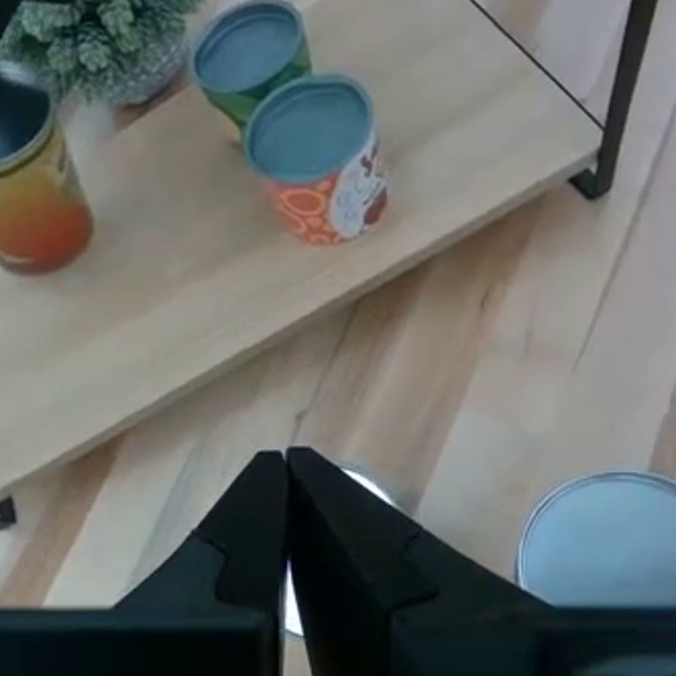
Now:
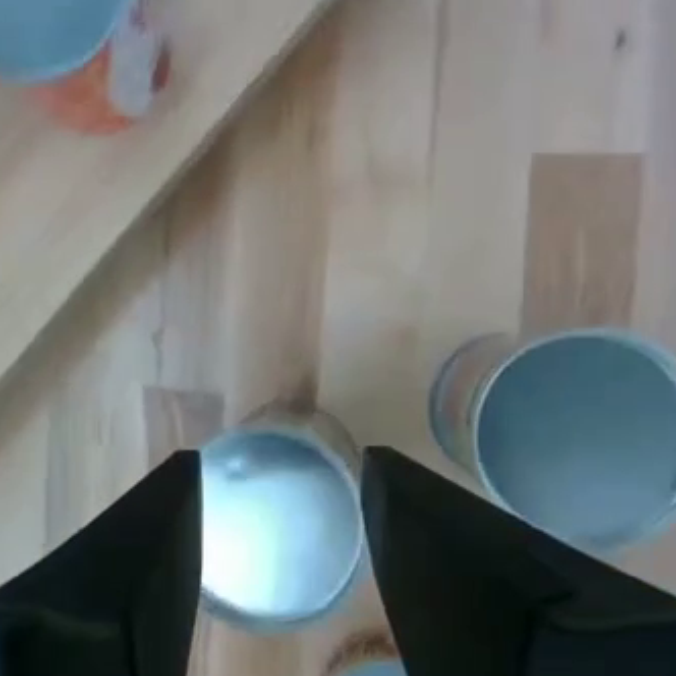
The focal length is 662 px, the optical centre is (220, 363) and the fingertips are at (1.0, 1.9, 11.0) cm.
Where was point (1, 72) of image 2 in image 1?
[261, 171]
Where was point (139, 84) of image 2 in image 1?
[355, 211]
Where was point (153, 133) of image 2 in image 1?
[357, 251]
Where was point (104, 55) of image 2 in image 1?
[334, 179]
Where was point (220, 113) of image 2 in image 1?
[422, 246]
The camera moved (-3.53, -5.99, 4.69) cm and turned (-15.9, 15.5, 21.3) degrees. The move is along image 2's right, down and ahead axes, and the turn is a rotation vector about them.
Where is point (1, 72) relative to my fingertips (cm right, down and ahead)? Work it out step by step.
In image 1: (261, 171)
Lens distortion: small
Without the rotation = (261, 171) rotated by (15.9, -15.5, -21.3) degrees = (-49, -26)
Shift in y = -26 - 72 = -98 px
Pixels from centre = -26 - 363 = -389 px
Depth = (focal length * move down - pixels from centre * move ahead) / shift = (662 * (-5.99) - (-389) * 4.69) / (-98) = (-3965.38 - (-1824.41)) / (-98) = -2140.97 / (-98) = 21.8 cm
Right of the camera = (x - centre x) * depth / focal length = (1 - 220) * 21.8 / 662 = -7.2 cm
Down from the camera = (y - centre y) * depth / focal length = (72 - 363) * 21.8 / 662 = -9.6 cm
Offset = (right, down, depth) - fingertips = (-7.2, -9.6, 21.8) - (1.0, 1.9, 11.0) = (-8.2, -11.5, 10.8) cm
Between the fingers? no
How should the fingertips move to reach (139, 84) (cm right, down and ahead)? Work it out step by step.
In image 1: (355, 211)
Lens distortion: small
Without the rotation = (355, 211) rotated by (15.9, -15.5, -21.3) degrees = (74, -6)
Shift in y = -6 - 84 = -90 px
Pixels from centre = -6 - 363 = -369 px
Depth = (focal length * move down - pixels from centre * move ahead) / shift = (662 * (-5.99) - (-369) * 4.69) / (-90) = (-3965.38 - (-1730.61)) / (-90) = -2234.77 / (-90) = 24.8 cm
Right of the camera = (x - centre x) * depth / focal length = (139 - 220) * 24.8 / 662 = -3.0 cm
Down from the camera = (y - centre y) * depth / focal length = (84 - 363) * 24.8 / 662 = -10.5 cm
Offset = (right, down, depth) - fingertips = (-3.0, -10.5, 24.8) - (1.0, 1.9, 11.0) = (-4.0, -12.4, 13.8) cm
Between the fingers? no
